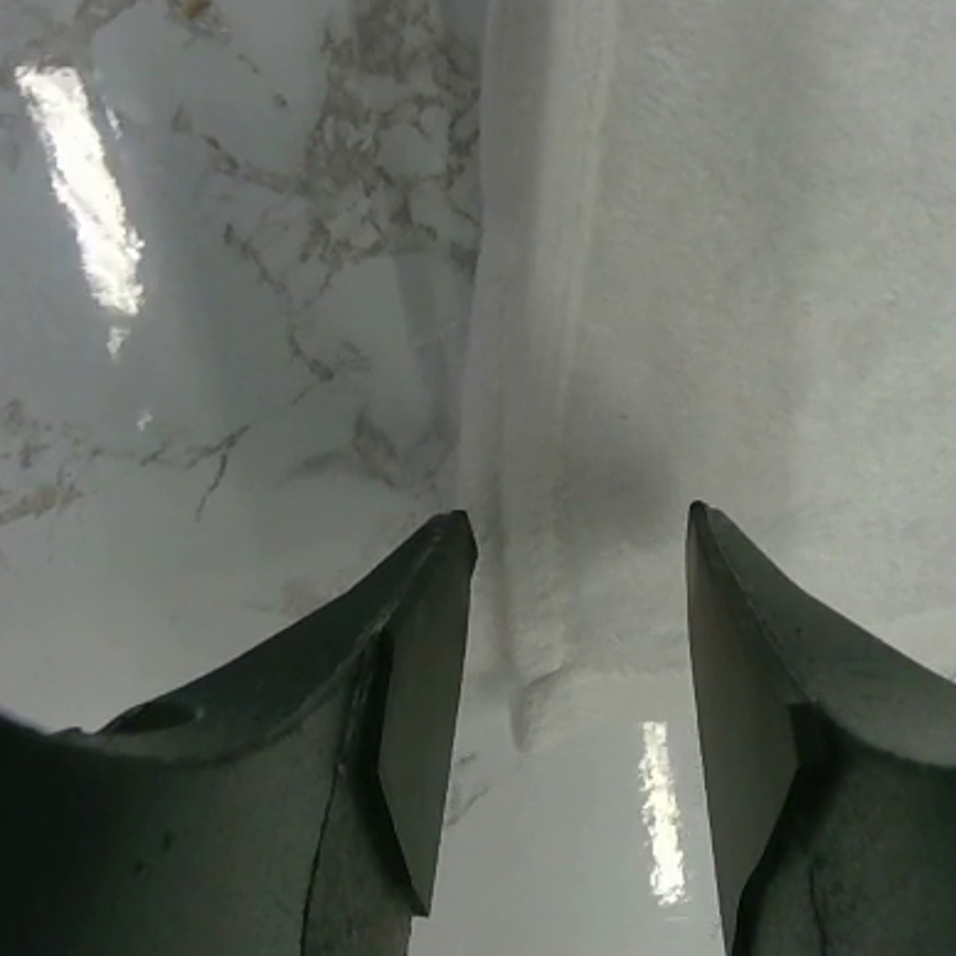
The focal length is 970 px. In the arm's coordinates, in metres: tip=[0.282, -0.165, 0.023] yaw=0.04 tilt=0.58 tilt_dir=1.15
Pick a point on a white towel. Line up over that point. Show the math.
White towel: pixel (922, 151)
Where the gripper would land: (549, 495)
Offset right in the picture ≈ 0.063 m
Offset up in the picture ≈ 0.055 m
Picture right, in the arm's axes = (cos(yaw), sin(yaw)) = (cos(0.04), sin(0.04)) = (0.999, 0.040)
Picture up, in the arm's axes = (-sin(yaw), cos(yaw)) = (-0.040, 0.999)
Move = offset right × picture right + offset up × picture up = 0.063 × (0.999, 0.040) + 0.055 × (-0.040, 0.999) = (0.061, 0.057) m
Target = tip + move = (0.282, -0.165) + (0.061, 0.057) = (0.343, -0.108) m
Length of the move = √(0.061² + 0.057²) = 0.083 m
Lined up to begin with (within 0.02 m)? 0.083 ≥ 0.02, so no
